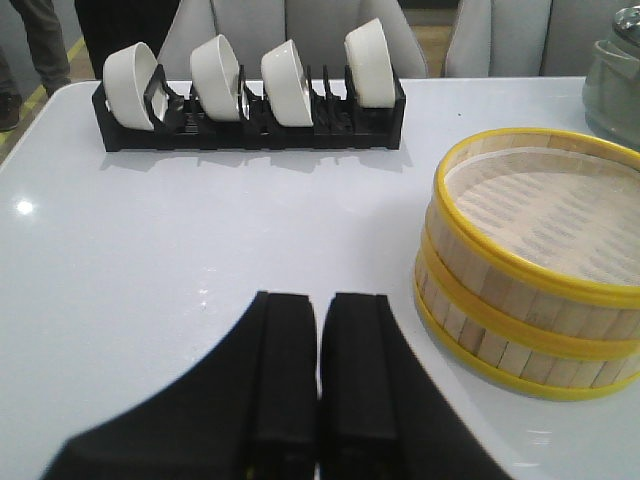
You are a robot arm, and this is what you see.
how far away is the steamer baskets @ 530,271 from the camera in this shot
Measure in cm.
33.7
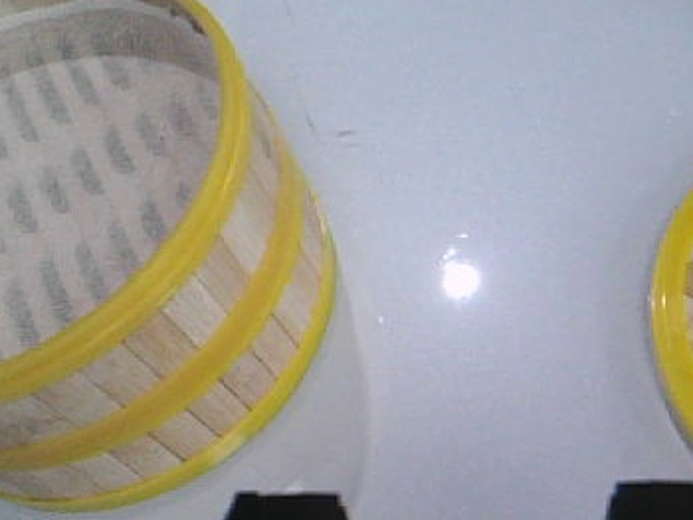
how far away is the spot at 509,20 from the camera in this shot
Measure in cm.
54.8
